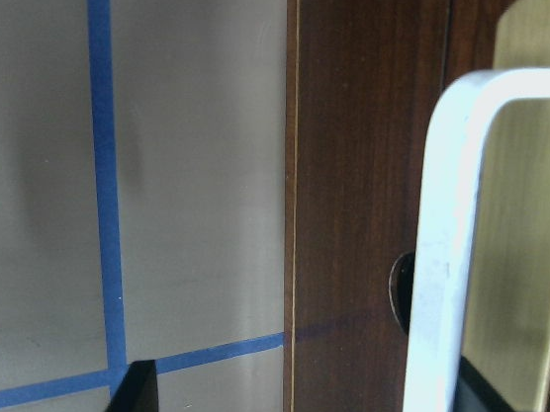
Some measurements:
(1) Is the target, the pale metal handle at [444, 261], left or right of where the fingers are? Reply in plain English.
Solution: Confirmed: right.
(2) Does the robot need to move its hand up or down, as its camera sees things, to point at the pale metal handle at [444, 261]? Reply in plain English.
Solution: The answer is up.
